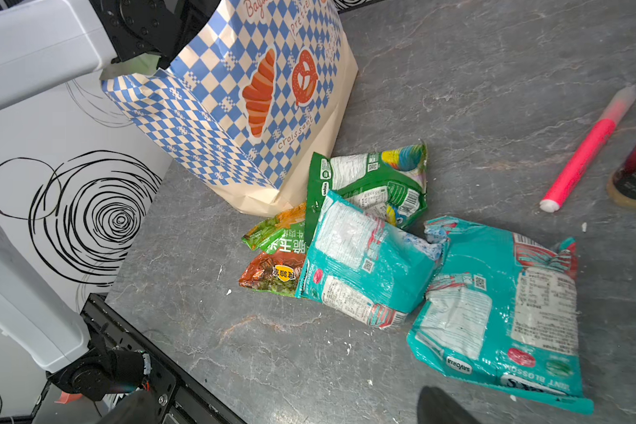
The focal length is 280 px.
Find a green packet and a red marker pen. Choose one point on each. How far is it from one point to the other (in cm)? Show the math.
Green packet: at (379, 181), depth ≈ 32.9 cm
Red marker pen: at (575, 163), depth ≈ 27.4 cm
Difference across the image ≈ 17.4 cm
Depth difference = 32.9 − 27.4 = 5.5 cm
Straight-line distance = √(difference across the image² + depth difference²) = √(17.4² + 5.5²) = 18.2 cm
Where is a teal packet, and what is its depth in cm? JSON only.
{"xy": [494, 329], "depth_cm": 24.7}
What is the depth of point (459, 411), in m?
0.079
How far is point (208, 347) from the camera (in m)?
0.451
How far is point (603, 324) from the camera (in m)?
0.238
